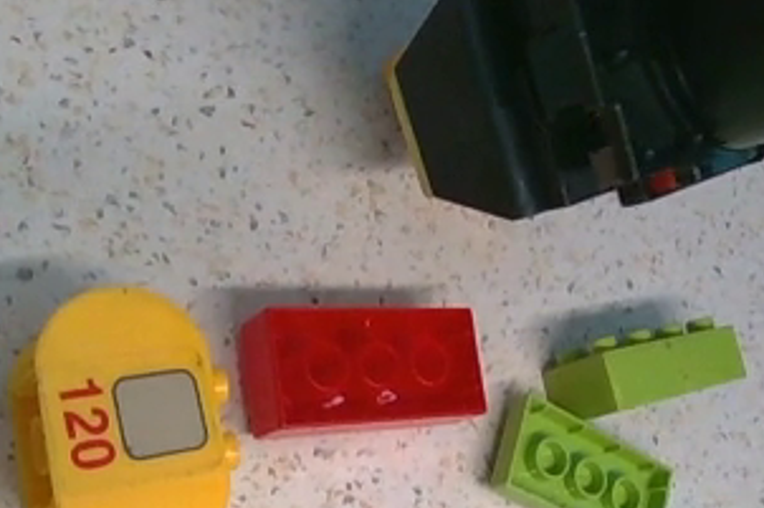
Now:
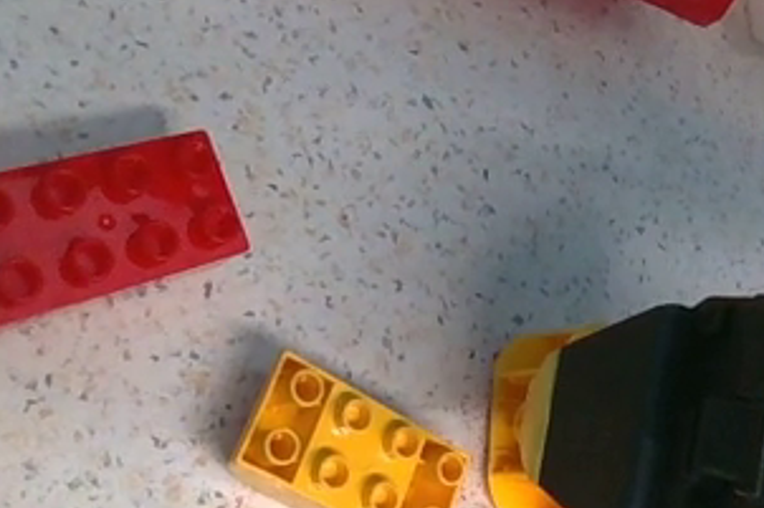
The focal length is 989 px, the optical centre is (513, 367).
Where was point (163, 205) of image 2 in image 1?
out of view
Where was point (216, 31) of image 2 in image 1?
out of view
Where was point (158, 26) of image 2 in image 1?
out of view
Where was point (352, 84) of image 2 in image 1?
out of view
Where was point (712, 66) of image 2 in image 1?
out of view
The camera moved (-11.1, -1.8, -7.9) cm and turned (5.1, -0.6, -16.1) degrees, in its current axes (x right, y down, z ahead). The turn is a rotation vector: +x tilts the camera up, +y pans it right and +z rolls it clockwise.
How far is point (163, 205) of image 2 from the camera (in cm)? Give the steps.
In image 1: out of view, so can't triangulate
Depth by eye ≈ 23.2 cm
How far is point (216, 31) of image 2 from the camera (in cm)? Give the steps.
In image 1: out of view, so can't triangulate
Depth by eye ≈ 26.5 cm
